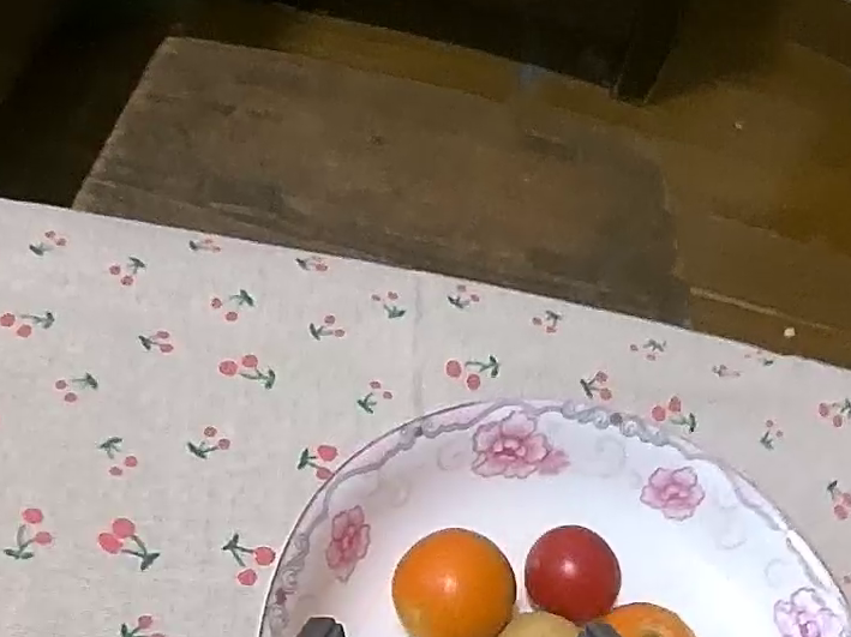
Does the orange at column 453, row 587 come in wider than 5 centimetres?
=> Nope.
Compared with 1 centimetre, is the red fruit at column 573, row 576 narrower?
=> Nope.
If the robot picked up the orange at column 453, row 587, would it need to carry it left or right to reach the white plate at column 706, row 548?
=> Right.
Look at the white plate at column 706, row 548: is the red fruit at column 573, row 576 to its left or its right in the photo?
=> Left.
